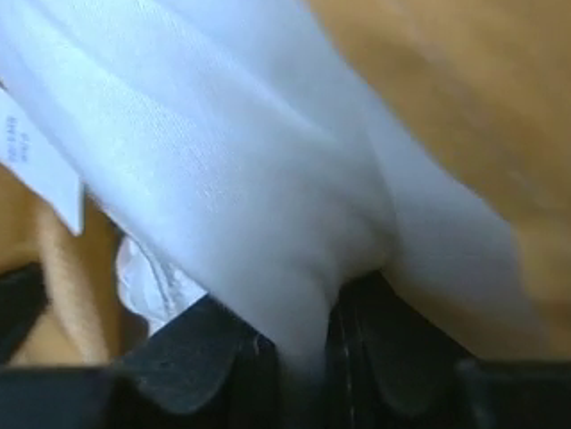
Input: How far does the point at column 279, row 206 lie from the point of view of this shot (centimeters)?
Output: 11.2 cm.
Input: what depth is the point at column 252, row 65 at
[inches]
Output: 4.6 in.
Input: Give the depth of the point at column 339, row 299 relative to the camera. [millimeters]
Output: 103 mm.
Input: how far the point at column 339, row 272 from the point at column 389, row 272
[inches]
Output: 0.5 in.
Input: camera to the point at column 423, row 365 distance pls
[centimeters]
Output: 7.8 cm.
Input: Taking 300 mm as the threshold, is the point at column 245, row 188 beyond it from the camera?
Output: No.
